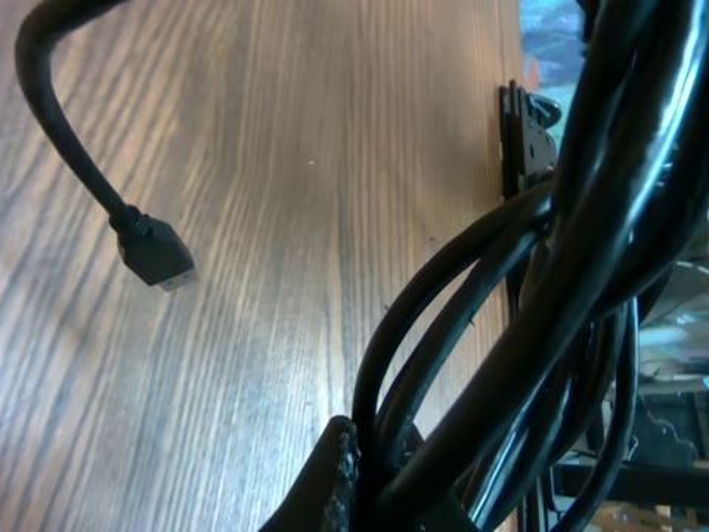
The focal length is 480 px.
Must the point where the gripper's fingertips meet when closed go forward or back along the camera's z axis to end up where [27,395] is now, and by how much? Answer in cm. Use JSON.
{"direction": "forward", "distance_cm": 9.5}

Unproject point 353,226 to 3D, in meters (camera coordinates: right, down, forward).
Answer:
(0.000, -0.027, 0.327)

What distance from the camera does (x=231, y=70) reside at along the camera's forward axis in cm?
29.1

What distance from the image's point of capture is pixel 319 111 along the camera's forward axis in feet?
1.09

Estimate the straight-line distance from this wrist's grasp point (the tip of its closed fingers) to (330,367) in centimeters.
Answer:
19.4

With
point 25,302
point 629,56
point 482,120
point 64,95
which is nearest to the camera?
point 629,56

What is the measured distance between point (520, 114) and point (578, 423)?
1.456ft

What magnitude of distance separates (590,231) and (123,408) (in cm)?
20.7

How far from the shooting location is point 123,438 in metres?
0.21

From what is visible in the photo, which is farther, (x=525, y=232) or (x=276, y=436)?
(x=276, y=436)

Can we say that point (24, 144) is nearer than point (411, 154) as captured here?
Yes

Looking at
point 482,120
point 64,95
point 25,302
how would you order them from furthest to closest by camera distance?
point 482,120, point 64,95, point 25,302

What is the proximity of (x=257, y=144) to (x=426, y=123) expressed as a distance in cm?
18.0

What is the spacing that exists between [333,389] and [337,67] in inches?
9.08

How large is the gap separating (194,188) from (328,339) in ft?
0.38

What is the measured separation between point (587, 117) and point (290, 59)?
0.955ft

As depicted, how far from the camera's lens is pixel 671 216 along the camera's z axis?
0.07 metres

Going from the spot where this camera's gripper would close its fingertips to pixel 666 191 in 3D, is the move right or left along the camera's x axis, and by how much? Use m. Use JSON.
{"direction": "right", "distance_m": 0.042}

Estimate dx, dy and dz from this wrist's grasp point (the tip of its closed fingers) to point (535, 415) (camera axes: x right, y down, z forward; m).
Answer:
(0.036, -0.001, 0.008)

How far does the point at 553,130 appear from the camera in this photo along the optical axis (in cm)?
56.5

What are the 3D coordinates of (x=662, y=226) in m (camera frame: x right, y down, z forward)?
(0.046, -0.006, 0.069)

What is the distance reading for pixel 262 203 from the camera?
0.28m

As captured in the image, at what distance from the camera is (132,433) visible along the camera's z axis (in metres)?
0.21

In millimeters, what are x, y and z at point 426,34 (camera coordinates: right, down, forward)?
(68, -219, 450)

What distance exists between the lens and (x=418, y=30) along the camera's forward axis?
0.44m

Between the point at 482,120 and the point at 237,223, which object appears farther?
the point at 482,120

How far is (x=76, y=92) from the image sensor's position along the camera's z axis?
0.23 metres
